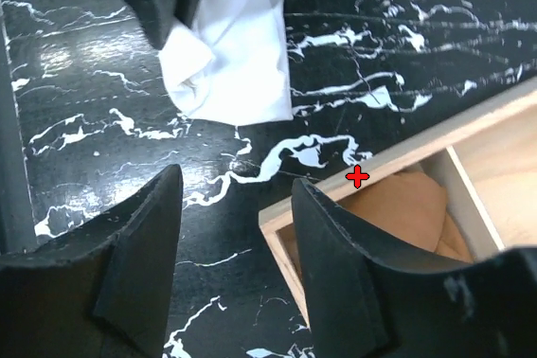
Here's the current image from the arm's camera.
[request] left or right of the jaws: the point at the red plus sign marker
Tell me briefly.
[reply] Right!
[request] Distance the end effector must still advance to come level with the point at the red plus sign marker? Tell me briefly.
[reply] Approx. 1.4 inches.
